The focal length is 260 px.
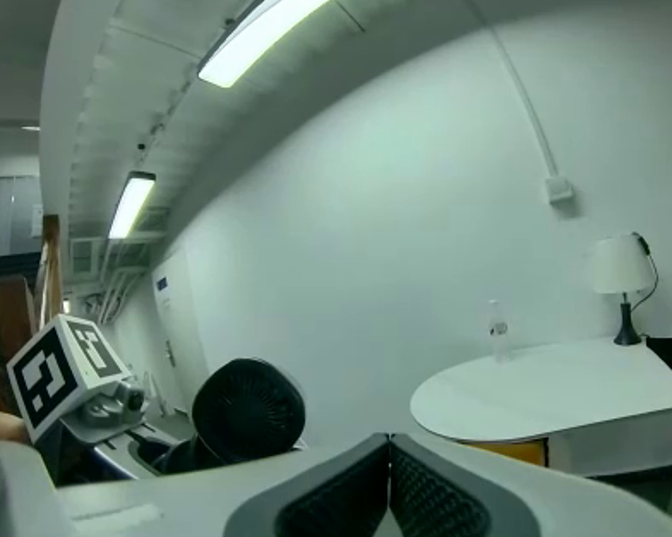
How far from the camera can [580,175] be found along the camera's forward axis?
0.677 m

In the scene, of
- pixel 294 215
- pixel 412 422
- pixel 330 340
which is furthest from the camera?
pixel 294 215

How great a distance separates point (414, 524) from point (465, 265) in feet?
3.382

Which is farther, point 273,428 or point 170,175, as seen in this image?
point 170,175

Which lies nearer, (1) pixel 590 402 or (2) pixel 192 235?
(1) pixel 590 402

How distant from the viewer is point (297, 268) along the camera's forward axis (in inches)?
62.12

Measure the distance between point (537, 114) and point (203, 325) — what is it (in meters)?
2.968

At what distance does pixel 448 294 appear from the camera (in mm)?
1010

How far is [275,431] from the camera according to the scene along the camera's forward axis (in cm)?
14.5

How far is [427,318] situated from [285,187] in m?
1.152

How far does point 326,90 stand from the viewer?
1422 millimetres

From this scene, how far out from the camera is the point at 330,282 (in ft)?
4.658

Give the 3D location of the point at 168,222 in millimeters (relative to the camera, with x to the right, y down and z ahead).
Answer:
(-2014, -593, 3027)

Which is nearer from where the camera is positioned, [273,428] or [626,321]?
[273,428]

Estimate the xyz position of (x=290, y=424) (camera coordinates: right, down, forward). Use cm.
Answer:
(-3.2, 9.5, 14.6)

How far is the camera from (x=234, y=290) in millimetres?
2076

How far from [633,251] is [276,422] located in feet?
3.111

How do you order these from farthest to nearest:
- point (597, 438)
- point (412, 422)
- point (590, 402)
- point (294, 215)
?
point (294, 215)
point (412, 422)
point (597, 438)
point (590, 402)

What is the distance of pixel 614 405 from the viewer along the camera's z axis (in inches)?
11.60

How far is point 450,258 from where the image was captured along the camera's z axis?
1004 millimetres

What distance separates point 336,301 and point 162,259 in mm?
2950

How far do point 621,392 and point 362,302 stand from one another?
109.6cm

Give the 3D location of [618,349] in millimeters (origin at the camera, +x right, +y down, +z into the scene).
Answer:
(871, 222, 489)
